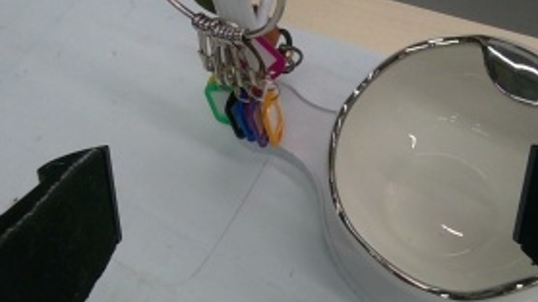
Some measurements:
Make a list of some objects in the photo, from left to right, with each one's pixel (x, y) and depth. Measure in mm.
1. colorful key tag: [217, 95]; 279 mm
2. colorful key tag: [254, 109]; 266 mm
3. colorful key tag: [268, 53]; 253 mm
4. colorful key tag: [271, 117]; 276 mm

